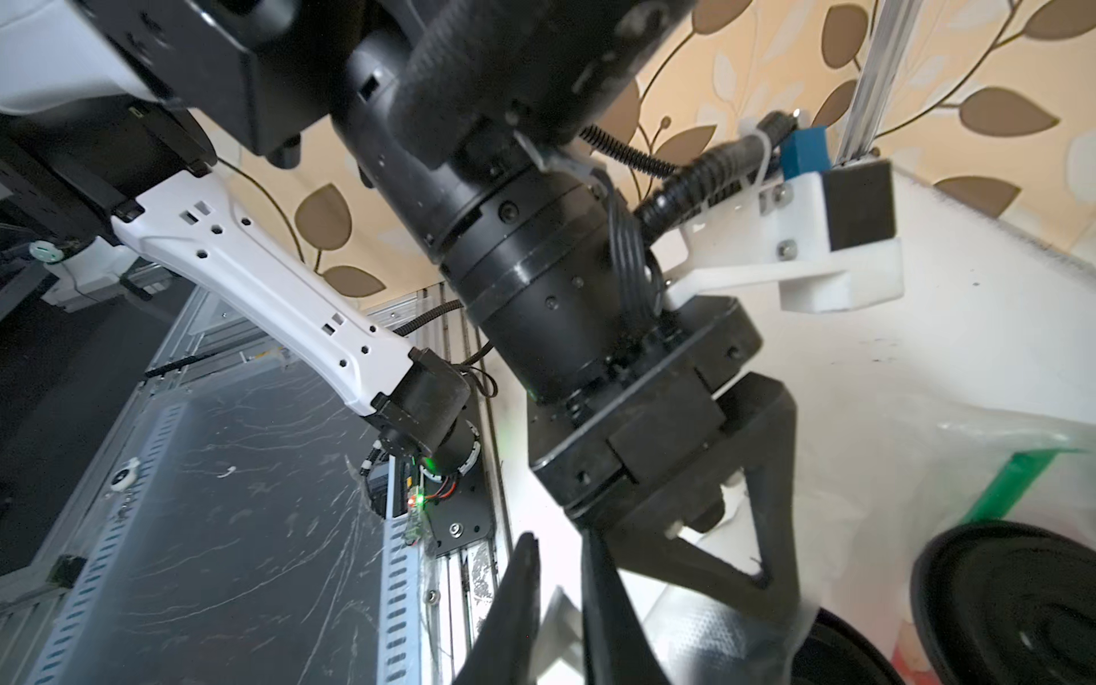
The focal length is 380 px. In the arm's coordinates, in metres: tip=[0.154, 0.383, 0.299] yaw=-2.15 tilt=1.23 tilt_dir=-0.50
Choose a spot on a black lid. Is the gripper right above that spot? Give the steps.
Black lid: at (1002, 586)
Where the gripper would land: (636, 670)
Offset right in the image ≈ 0.160 m
Offset up in the image ≈ 0.010 m
Image right, in the arm's axes = (cos(yaw), sin(yaw)) = (cos(-2.15), sin(-2.15)) = (-0.547, -0.837)
Image up, in the arm's axes = (-sin(yaw), cos(yaw)) = (0.837, -0.547)
Move = offset right × image right + offset up × image up = 0.160 × (-0.547, -0.837) + 0.010 × (0.837, -0.547) = (-0.079, -0.139) m
New position = tip + move = (0.154, 0.383) + (-0.079, -0.139) = (0.075, 0.244) m
Length of the move = √((-0.079)² + (-0.139)²) = 0.160 m
Lined up (within 0.02 m)? 0.160 ≥ 0.02, so no
